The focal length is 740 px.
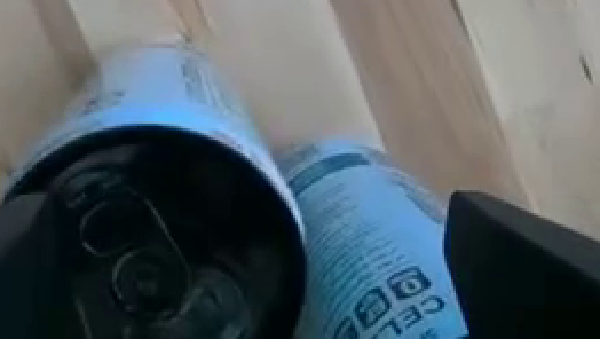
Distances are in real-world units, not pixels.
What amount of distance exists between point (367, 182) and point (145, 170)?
0.374 feet

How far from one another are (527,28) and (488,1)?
0.019 m

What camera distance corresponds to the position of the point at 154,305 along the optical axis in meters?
0.123

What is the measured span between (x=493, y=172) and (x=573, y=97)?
0.042 meters

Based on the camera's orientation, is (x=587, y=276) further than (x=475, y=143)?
No

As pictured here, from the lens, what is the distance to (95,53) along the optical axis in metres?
0.263

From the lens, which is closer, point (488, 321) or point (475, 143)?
point (488, 321)

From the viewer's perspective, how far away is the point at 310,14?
0.274 meters

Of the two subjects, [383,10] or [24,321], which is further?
[383,10]

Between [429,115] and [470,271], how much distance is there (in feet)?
0.631

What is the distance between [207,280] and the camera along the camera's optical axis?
125 millimetres

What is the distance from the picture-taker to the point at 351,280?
181 millimetres

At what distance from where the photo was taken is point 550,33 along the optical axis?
11.48 inches

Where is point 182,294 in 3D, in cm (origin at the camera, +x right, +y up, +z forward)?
(-2.0, -2.0, 12.4)

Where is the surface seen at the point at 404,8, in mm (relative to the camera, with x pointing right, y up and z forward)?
(38, 60, 279)

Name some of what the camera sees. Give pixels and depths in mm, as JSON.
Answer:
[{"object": "dark-topped can", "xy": [166, 253], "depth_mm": 123}, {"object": "silvery can", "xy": [374, 312], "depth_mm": 167}]

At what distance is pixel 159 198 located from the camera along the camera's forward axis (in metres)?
0.121

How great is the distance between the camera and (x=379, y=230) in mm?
193
